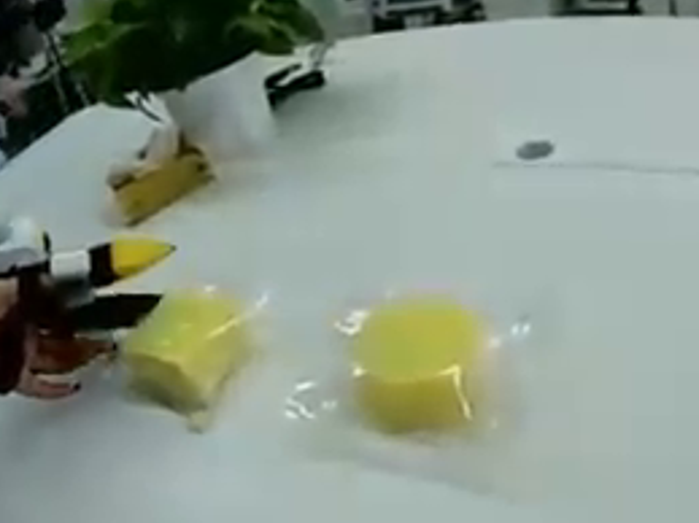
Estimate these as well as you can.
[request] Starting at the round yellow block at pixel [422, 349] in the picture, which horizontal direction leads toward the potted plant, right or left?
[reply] left
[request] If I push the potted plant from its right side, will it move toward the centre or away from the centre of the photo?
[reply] away from the centre
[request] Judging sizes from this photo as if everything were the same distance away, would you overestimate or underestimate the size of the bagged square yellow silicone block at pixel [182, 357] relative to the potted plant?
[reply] overestimate
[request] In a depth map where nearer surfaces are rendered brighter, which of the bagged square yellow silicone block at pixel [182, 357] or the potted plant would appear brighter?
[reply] the bagged square yellow silicone block
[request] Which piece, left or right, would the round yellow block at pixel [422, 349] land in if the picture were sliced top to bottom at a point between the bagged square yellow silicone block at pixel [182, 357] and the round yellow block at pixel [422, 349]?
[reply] right
